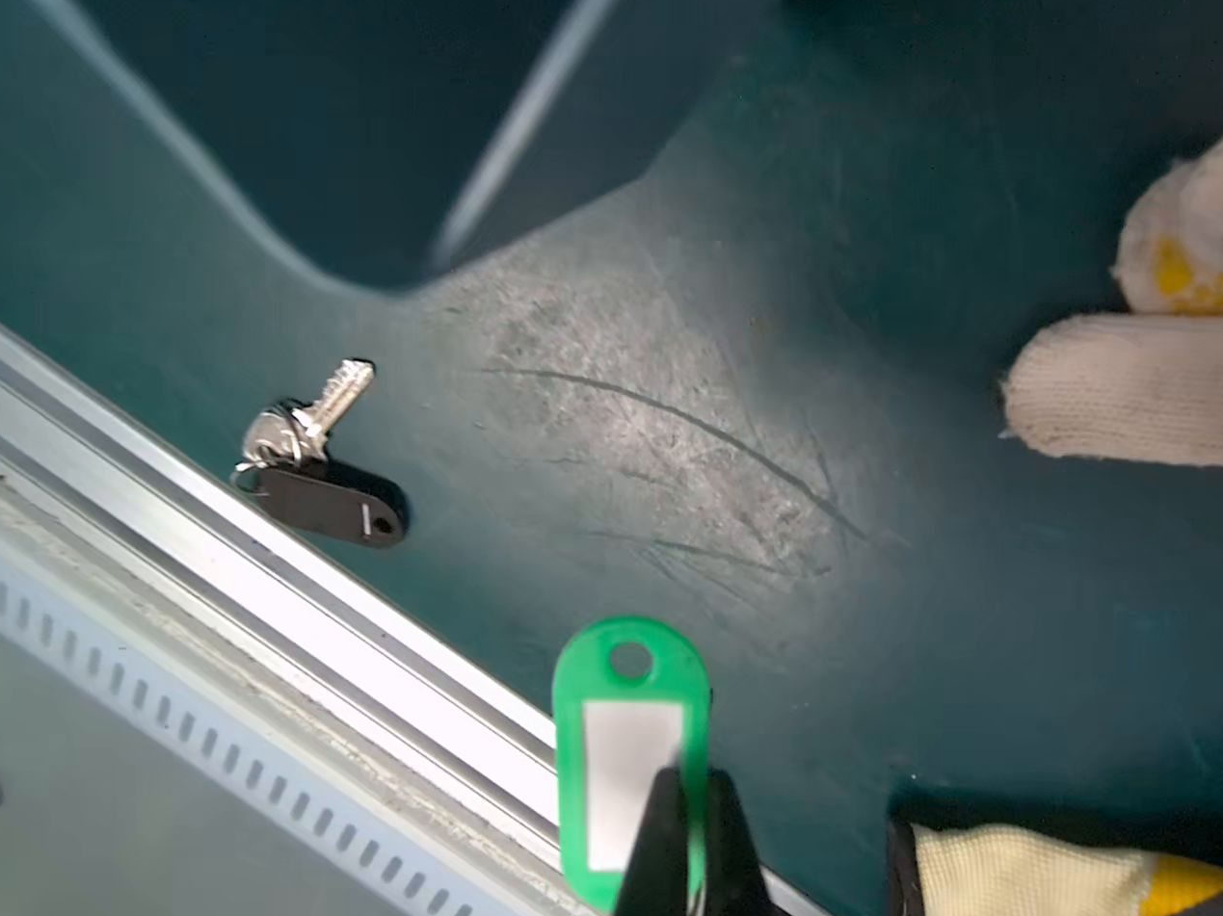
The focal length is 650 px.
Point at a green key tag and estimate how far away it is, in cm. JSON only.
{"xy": [630, 706], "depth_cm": 9.4}
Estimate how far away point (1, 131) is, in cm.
19.0
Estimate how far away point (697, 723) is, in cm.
9.5
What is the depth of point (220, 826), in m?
0.277
